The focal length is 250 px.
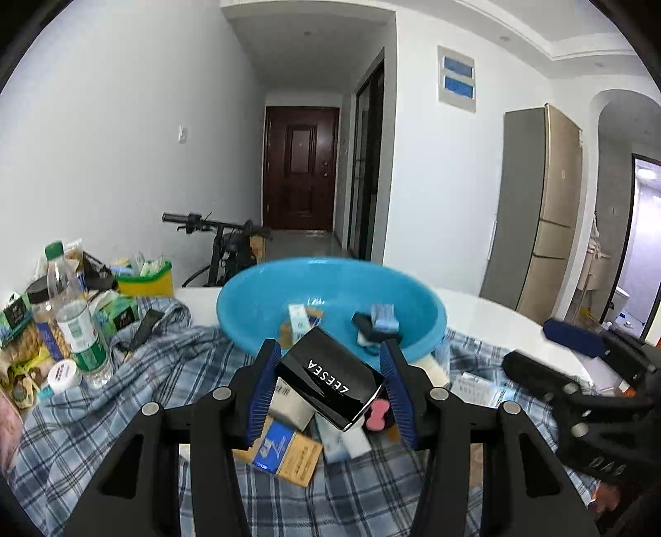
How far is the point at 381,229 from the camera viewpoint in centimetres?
176.6

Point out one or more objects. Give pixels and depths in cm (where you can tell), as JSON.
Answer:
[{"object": "cloth", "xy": [124, 397]}, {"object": "black box", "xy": [331, 382], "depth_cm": 9.6}, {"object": "basin", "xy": [256, 306], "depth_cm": 42.2}]

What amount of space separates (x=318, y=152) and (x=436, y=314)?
3.99 m

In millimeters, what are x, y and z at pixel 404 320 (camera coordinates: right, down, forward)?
(131, 74, 430)

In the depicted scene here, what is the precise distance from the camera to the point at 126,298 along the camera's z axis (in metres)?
0.39

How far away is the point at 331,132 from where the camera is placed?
360.5cm

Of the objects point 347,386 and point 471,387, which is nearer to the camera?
point 347,386

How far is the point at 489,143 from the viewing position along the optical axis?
140.9 cm

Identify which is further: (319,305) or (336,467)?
(319,305)

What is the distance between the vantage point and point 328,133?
3602 mm

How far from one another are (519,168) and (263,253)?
277.1 cm

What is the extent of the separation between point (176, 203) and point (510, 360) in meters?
1.45

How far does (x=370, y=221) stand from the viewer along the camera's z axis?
249.6 centimetres

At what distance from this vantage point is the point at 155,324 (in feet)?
1.16

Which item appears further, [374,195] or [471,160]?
[374,195]

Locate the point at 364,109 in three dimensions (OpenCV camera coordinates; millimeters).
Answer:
(393, -1946, 2438)

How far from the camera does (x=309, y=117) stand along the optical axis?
11.374ft

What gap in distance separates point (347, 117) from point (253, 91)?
52.32 inches
